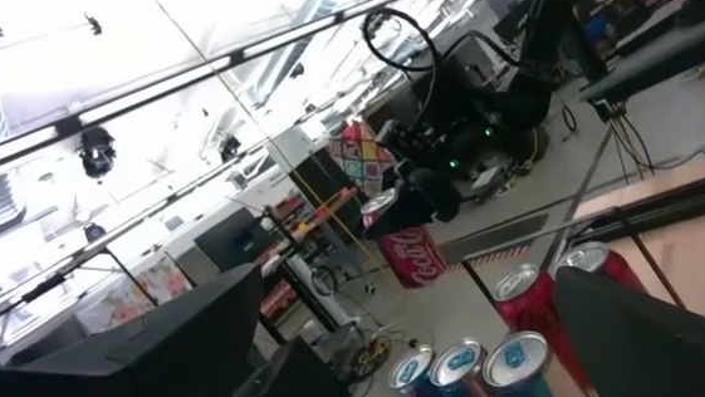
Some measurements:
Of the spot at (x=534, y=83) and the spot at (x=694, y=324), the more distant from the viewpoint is the spot at (x=534, y=83).
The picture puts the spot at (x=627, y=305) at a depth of 3 inches.
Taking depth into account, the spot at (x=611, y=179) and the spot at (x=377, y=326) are 84 inches apart.
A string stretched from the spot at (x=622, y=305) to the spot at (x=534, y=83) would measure 17 inches.
